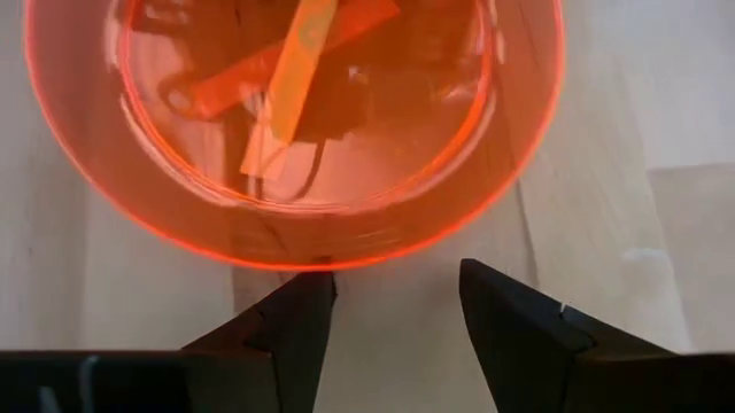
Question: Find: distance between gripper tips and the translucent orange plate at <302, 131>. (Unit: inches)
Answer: roughly 2.1 in

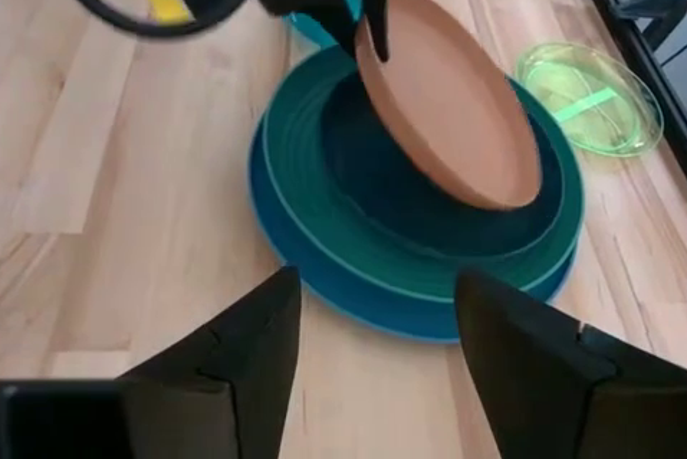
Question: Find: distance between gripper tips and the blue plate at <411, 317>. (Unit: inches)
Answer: roughly 7.9 in

